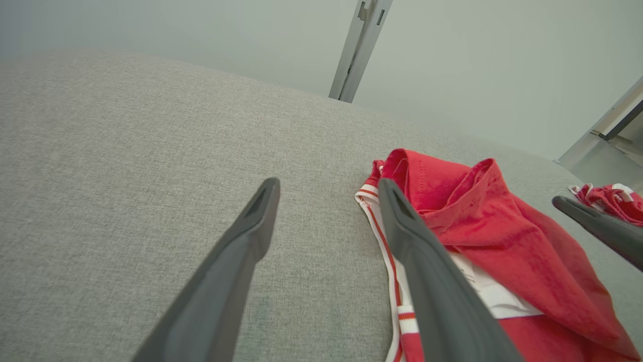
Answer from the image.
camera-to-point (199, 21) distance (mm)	567
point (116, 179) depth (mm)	185
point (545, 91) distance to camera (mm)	774
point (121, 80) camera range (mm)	285
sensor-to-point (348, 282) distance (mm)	179
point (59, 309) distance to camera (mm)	123
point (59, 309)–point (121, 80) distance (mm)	265
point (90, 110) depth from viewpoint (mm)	232
